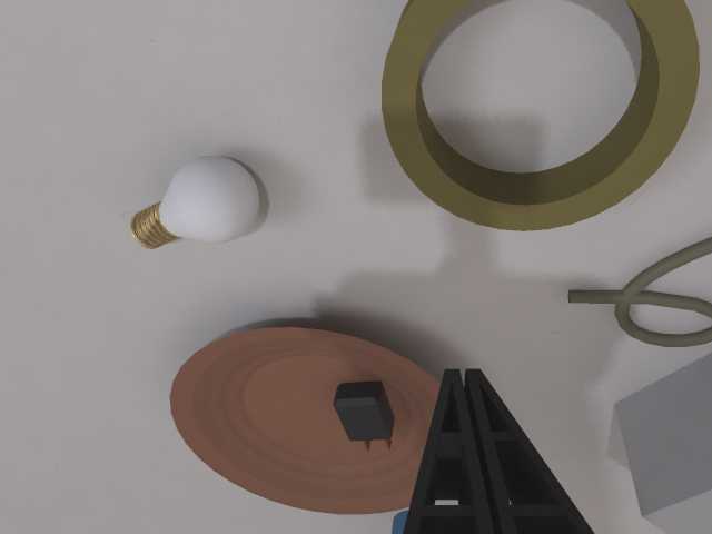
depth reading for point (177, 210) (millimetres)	220
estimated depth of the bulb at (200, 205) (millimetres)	216
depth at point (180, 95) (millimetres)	226
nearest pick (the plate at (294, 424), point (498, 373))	point (498, 373)
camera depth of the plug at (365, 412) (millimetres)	298
